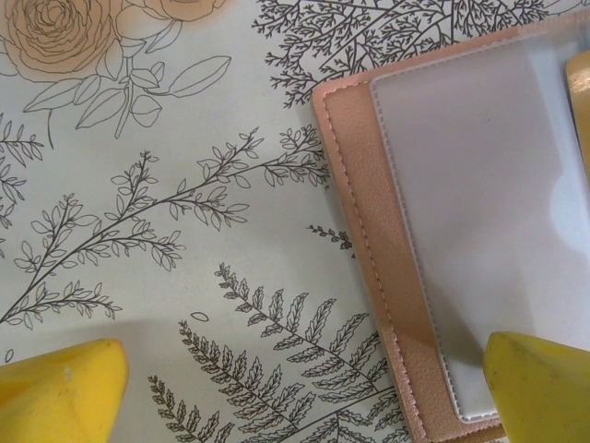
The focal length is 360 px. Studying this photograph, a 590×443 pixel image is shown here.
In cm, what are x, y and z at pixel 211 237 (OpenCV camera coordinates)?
(-2.5, 0.4, 10.4)

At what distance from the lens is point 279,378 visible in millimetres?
101

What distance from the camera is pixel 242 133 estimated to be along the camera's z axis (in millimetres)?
105

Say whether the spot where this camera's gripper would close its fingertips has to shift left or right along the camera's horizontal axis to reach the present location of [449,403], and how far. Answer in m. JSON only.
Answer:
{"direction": "right", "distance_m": 0.040}

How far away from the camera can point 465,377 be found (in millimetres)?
99

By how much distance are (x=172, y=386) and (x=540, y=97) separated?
0.440ft

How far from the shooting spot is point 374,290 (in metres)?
0.101

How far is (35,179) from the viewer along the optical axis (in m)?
0.107

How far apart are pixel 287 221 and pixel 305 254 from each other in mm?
11

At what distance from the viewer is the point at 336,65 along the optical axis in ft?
0.343

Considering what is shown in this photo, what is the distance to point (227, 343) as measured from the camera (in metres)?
0.103

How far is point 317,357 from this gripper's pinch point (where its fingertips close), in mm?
9

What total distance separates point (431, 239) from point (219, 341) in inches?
2.63

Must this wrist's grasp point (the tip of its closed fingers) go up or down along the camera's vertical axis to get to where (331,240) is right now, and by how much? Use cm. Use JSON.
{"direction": "up", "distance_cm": 2.9}

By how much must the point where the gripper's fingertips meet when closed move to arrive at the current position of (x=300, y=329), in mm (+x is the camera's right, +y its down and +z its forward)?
(-1, -4, 8)

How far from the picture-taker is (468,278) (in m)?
0.100

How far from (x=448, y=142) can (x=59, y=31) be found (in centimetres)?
12.1

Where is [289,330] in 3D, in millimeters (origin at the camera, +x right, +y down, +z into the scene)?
(-2, 31, 102)

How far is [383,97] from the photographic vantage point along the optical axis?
0.338ft

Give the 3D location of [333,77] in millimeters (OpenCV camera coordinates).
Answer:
(10, -42, 104)

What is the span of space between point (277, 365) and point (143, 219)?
5.7 centimetres

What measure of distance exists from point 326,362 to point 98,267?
0.236ft
